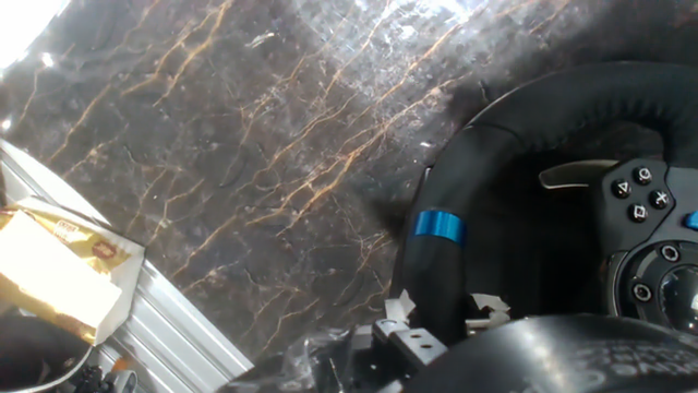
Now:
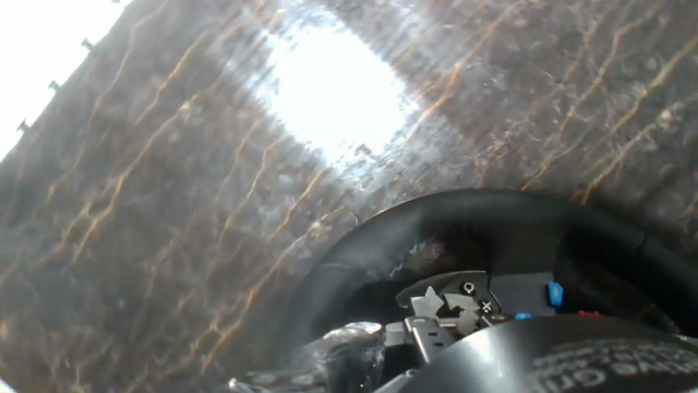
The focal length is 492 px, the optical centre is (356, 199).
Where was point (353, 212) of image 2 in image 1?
[482, 82]
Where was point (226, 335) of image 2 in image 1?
[319, 194]
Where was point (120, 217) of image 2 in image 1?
[219, 52]
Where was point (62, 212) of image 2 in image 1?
[157, 37]
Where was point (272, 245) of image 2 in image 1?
[381, 107]
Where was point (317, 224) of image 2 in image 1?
[437, 91]
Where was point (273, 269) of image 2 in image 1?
[378, 134]
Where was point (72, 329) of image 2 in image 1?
[163, 164]
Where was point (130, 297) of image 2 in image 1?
[224, 141]
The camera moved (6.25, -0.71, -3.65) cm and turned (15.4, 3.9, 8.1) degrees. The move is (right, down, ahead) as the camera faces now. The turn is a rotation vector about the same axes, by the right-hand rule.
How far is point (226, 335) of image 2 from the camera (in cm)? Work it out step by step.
Same point in image 1: (319, 194)
Lens distortion: small
With the camera's turn undone = (319, 194) rotated by (-15.4, -3.9, -8.1) degrees = (292, 337)
Parallax in x = 292 - 226 = 66 px
Pixels from centre = 292 - 356 = -64 px
Depth = (focal length * move right - pixels from centre * move ahead) / parallax = (492 * 6.25 - (-64) * (-3.65)) / 66 = (3075 - 233.6) / 66 = 2841.4 / 66 = 43.1 cm
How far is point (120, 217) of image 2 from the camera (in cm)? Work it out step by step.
Same point in image 1: (219, 52)
Lens distortion: small
With the camera's turn undone = (219, 52) rotated by (-15.4, -3.9, -8.1) degrees = (178, 209)
Parallax in x = 178 - 120 = 58 px
Pixels from centre = 178 - 356 = -178 px
Depth = (focal length * move right - pixels from centre * move ahead) / parallax = (492 * 6.25 - (-178) * (-3.65)) / 58 = (3075 - 649.7) / 58 = 2425.3 / 58 = 41.8 cm
